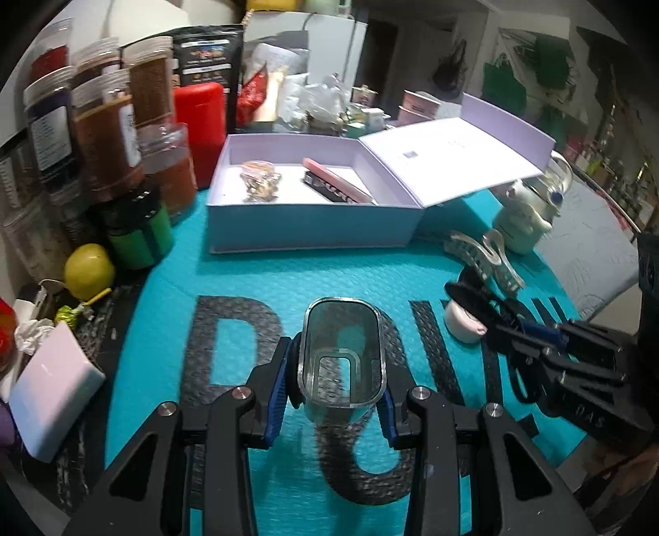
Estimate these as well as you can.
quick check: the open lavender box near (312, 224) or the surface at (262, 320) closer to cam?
the surface at (262, 320)
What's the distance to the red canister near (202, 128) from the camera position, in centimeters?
25.8 centimetres
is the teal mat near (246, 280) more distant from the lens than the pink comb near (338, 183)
no
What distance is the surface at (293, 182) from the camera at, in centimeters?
35.6 centimetres
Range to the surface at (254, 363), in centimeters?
17.3 centimetres
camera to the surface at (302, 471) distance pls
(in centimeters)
12.6 centimetres
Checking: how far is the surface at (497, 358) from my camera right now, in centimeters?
20.9 centimetres
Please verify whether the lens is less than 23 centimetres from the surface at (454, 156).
no
